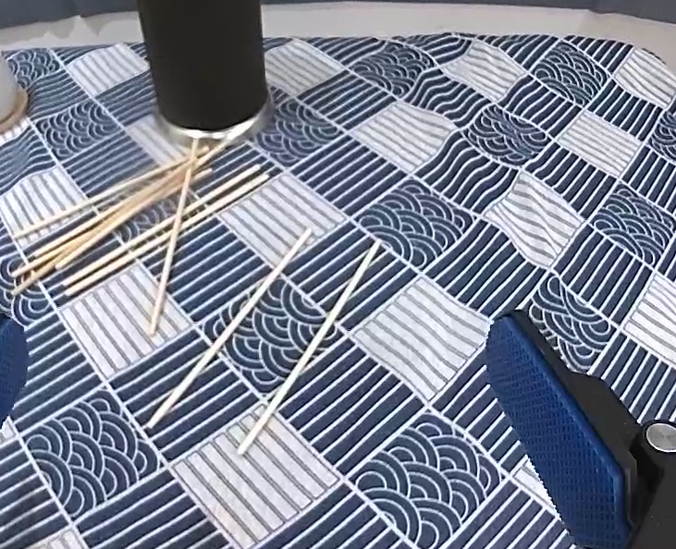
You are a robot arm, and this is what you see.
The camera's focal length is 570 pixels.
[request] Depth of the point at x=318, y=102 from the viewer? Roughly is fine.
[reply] 53 cm.
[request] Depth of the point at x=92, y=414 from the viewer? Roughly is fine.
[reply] 34 cm.
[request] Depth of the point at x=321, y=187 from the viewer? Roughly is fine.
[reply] 47 cm.
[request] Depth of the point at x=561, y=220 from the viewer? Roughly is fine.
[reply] 45 cm.
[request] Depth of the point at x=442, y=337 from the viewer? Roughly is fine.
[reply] 39 cm.
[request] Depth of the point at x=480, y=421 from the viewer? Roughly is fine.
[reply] 35 cm.
